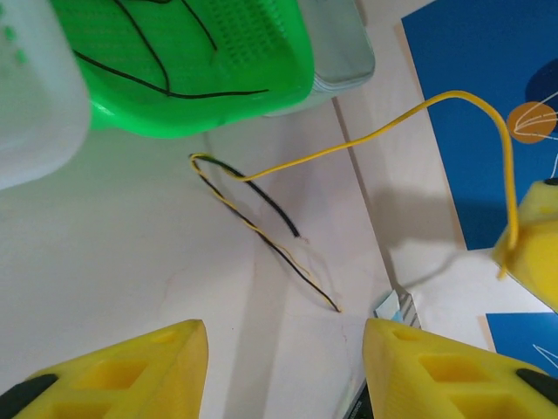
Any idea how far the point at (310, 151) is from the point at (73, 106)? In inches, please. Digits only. 14.9
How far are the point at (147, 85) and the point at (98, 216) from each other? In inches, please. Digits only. 4.7
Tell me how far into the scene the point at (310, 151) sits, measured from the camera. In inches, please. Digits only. 19.7
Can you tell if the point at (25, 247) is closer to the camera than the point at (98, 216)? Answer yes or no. yes
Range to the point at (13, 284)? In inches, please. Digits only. 8.0
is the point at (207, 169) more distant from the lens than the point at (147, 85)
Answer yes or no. yes
